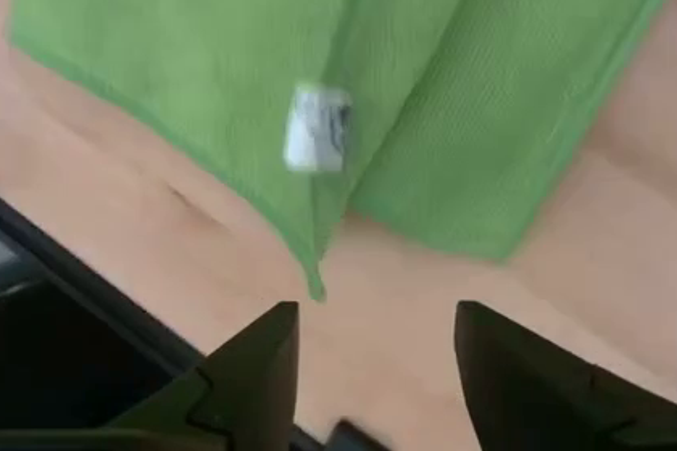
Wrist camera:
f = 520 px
**Question:** Before I pick it up, is the small white label at [318, 129] wider than 0.4 inches? Return a boolean.
**Answer:** true

**Question:** What's the depth to the small white label at [318, 129]?
**Answer:** 6.6 inches

